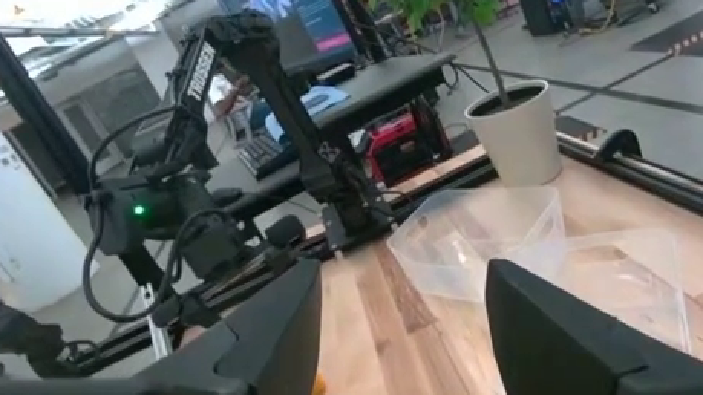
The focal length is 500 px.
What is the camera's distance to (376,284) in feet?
2.433

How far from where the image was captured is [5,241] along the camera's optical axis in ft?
12.213

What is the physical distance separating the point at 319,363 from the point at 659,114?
247.8 centimetres

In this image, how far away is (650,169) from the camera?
0.650 meters

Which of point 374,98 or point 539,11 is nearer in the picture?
point 374,98

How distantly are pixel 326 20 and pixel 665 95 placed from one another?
225.1 centimetres

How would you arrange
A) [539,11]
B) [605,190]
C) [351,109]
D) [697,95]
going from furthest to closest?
[539,11]
[697,95]
[351,109]
[605,190]

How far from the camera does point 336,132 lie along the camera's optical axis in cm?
130.1

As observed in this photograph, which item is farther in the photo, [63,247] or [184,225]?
[63,247]

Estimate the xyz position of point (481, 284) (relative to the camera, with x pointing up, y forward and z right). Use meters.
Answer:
(-0.102, 0.583, 0.154)

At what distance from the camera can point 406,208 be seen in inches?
35.42

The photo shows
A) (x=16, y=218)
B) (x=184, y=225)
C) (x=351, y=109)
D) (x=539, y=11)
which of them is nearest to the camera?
(x=184, y=225)

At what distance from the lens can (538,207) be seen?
603mm

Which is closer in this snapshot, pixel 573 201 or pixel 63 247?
pixel 573 201

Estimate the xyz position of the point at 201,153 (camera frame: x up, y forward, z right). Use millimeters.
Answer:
(50, 562, -171)

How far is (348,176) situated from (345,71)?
947mm

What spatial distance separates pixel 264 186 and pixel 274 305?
1.203 metres

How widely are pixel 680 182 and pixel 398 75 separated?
868 mm

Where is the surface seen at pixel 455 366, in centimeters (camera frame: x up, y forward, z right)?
(-17.9, 52.2, 11.0)

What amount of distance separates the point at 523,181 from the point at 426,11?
30.4cm

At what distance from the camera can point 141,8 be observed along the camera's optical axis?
4.175 meters

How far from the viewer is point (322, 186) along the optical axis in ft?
2.694

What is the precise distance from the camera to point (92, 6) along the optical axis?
407.1cm
